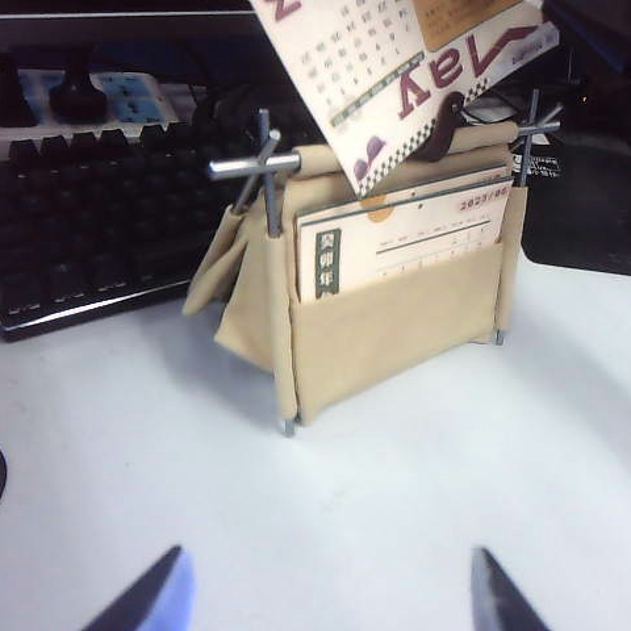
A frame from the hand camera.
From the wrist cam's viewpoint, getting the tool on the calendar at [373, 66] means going up.
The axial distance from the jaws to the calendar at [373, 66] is 219 mm.
